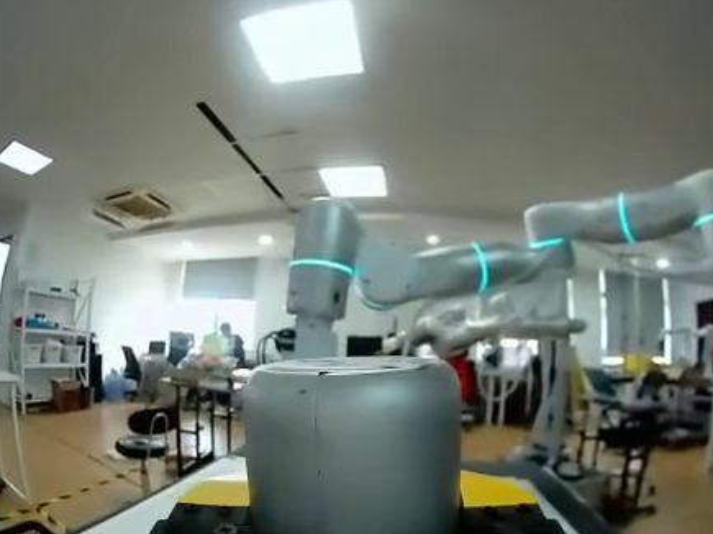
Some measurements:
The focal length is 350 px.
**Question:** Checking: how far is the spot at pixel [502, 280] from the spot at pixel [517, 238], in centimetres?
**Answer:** Somewhere around 398.0 cm.

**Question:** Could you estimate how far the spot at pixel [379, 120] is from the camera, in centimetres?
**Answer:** Looks like 247.4 cm.

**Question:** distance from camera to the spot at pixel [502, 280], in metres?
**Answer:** It's 0.648 m away.

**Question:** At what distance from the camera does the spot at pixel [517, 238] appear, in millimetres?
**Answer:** About 4179 mm.

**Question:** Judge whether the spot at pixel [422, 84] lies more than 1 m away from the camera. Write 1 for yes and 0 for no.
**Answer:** 1

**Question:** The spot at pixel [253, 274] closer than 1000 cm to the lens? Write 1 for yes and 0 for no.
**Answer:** 1

